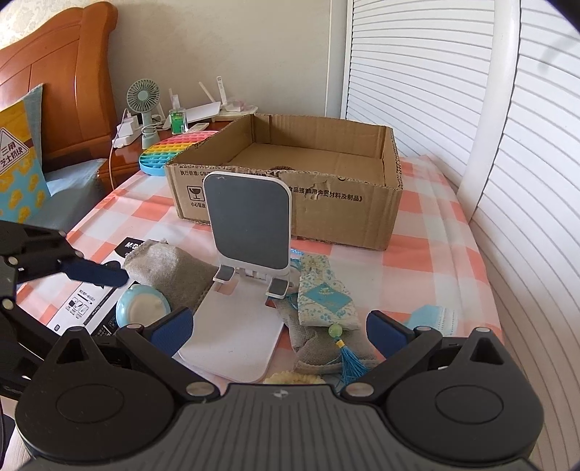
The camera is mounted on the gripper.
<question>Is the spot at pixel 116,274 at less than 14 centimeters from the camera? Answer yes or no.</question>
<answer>No</answer>
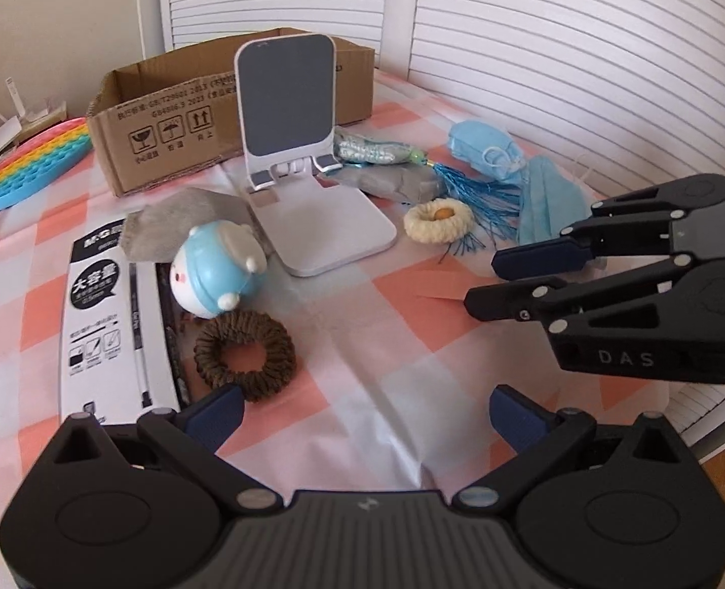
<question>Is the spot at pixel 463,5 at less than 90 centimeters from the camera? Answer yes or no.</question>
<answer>Yes</answer>
